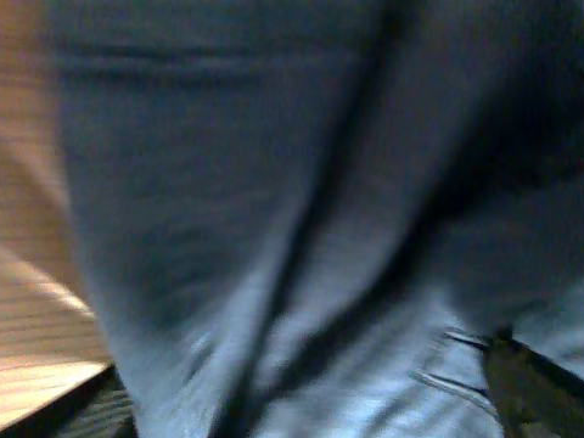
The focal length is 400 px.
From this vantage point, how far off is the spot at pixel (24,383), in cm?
9.4 centimetres
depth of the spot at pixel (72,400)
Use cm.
6.8 centimetres
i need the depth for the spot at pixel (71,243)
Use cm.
8.0 centimetres
